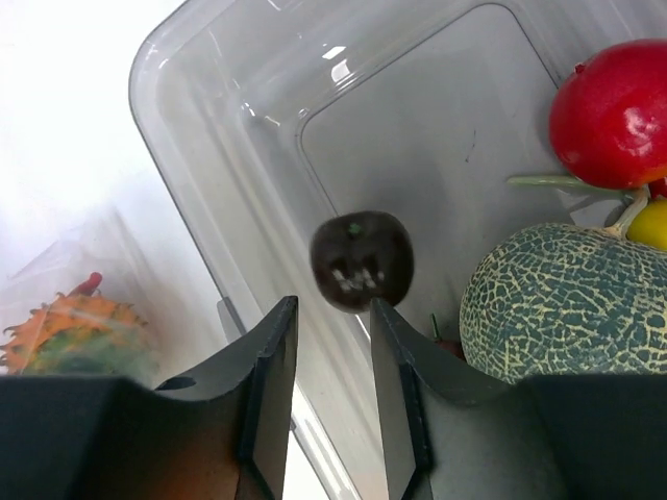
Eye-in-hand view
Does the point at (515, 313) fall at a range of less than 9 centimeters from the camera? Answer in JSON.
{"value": false}

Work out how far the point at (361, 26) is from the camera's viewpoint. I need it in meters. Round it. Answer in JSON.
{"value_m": 0.30}

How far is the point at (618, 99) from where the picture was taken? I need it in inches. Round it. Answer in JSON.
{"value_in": 8}

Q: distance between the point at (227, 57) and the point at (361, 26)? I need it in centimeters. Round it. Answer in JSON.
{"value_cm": 10}

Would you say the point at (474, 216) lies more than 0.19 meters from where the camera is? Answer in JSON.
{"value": true}

